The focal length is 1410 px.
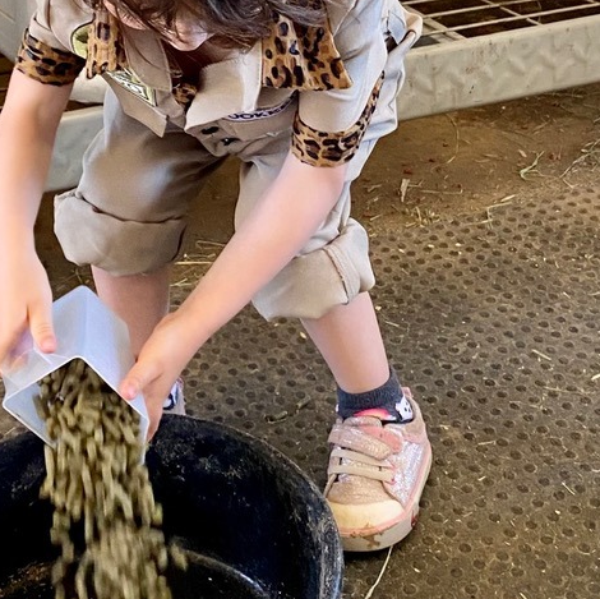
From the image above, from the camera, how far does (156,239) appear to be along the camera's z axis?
4.07 feet

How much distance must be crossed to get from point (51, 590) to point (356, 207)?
0.81 meters

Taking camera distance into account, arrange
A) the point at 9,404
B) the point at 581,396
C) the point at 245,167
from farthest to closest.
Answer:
the point at 581,396 → the point at 245,167 → the point at 9,404

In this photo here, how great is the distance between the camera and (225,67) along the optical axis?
0.99m

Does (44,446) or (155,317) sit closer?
(44,446)

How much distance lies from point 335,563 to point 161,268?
0.41m

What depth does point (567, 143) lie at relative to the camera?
2029 millimetres

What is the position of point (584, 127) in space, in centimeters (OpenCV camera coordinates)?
(43, -26, 209)

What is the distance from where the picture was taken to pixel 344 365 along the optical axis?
1274 millimetres

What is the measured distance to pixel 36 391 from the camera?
103cm

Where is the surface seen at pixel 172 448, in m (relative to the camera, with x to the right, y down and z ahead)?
(-0.10, 0.12, 1.15)

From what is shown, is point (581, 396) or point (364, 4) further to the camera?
point (581, 396)

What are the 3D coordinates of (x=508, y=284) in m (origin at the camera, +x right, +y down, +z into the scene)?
(0.24, -0.02, 1.64)

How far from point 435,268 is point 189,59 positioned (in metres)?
0.71

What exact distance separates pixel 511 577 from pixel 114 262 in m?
0.44

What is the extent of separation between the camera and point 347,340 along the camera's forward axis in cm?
125

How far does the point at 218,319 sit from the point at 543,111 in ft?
4.21

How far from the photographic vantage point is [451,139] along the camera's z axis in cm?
207

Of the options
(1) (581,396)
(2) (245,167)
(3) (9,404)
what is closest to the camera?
(3) (9,404)

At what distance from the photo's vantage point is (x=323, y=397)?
4.71 ft

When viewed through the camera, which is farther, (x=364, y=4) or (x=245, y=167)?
(x=245, y=167)

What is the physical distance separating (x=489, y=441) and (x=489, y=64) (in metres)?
0.54

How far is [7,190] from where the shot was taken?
1068 mm
